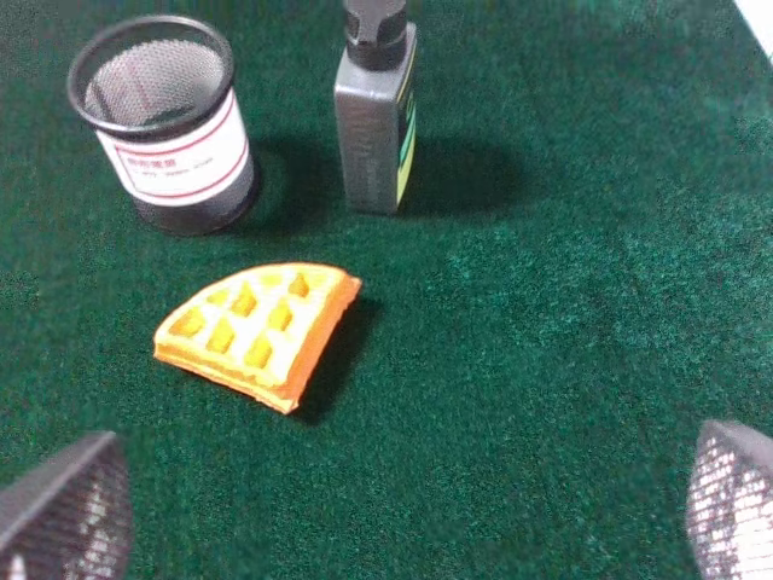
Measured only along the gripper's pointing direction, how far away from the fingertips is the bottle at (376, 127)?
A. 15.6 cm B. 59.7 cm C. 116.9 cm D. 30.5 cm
D.
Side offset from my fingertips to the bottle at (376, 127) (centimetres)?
left: 0.8 cm
